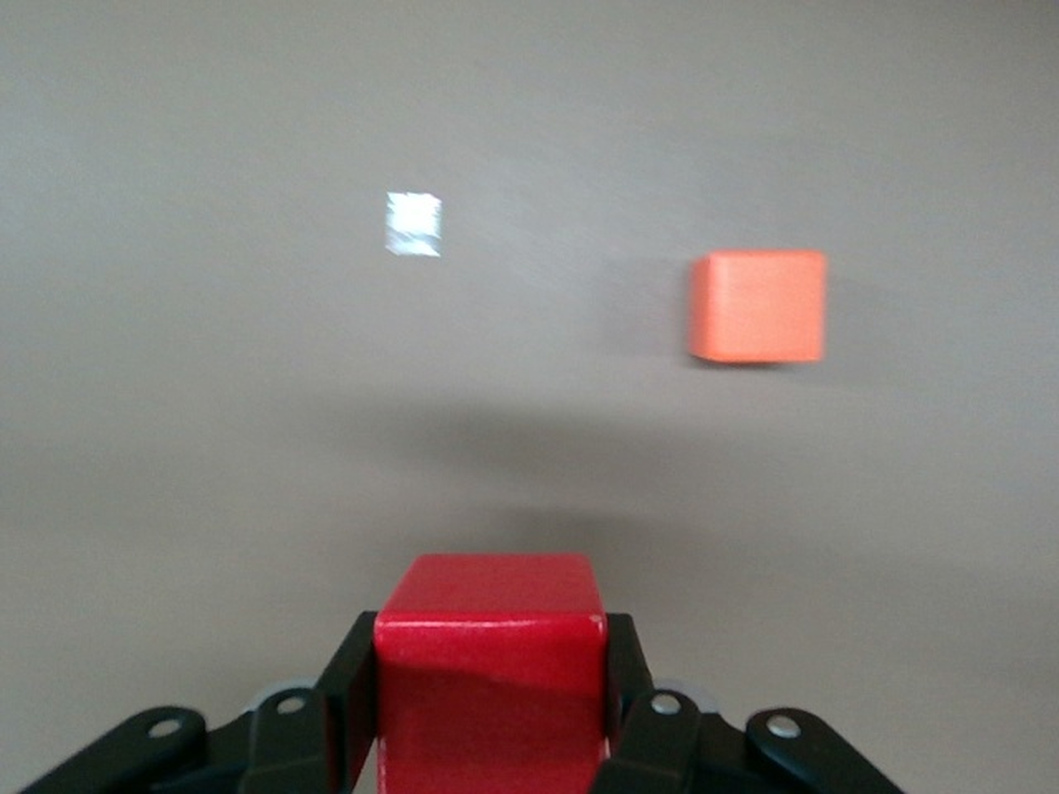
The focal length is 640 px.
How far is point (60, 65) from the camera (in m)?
0.333
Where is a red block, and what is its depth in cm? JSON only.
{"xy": [490, 640], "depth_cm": 13.6}
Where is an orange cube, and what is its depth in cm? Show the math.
Pixel: (755, 298)
Edges: (757, 250), (757, 361)
Span in pixels = 361 - 250 = 111 px
Real span ~ 4.9 cm
Depth = focal length * real span / span in pixels = 640 * 4.9 / 111 = 28.3 cm
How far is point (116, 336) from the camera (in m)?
0.350
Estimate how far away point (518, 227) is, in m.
0.335
